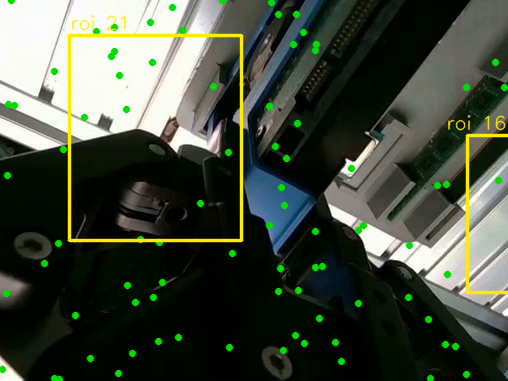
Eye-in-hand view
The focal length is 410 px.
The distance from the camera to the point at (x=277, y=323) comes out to 7.1 cm.
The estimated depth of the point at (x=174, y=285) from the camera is 7.8 cm.
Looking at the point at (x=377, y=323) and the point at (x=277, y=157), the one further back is the point at (x=277, y=157).
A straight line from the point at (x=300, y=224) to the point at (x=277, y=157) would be 2.6 cm long.
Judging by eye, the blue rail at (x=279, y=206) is 12.4 cm from the camera.
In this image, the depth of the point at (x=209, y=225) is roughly 9.5 cm.
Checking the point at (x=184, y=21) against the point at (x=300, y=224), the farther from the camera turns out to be the point at (x=184, y=21).
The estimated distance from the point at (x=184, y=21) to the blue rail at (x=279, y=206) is 16.3 cm.
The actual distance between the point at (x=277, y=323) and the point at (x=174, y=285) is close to 2.1 cm.
